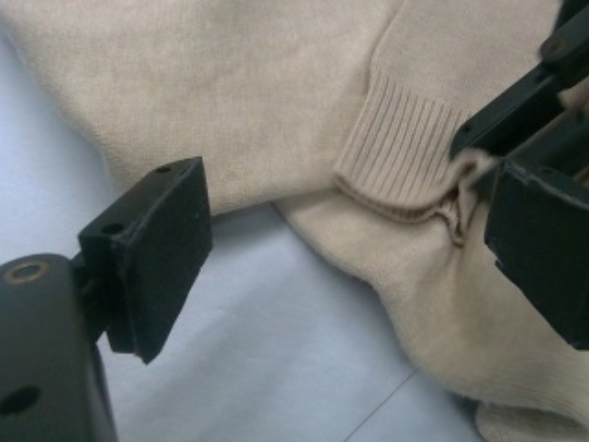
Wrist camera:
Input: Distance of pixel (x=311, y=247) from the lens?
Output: roughly 5.8 in
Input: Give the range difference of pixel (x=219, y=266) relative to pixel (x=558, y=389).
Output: roughly 1.9 in
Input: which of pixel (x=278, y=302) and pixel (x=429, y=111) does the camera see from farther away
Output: pixel (x=429, y=111)
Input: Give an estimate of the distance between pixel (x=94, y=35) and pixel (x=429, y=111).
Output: roughly 5.2 in
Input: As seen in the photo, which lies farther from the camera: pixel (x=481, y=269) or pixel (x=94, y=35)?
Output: pixel (x=94, y=35)
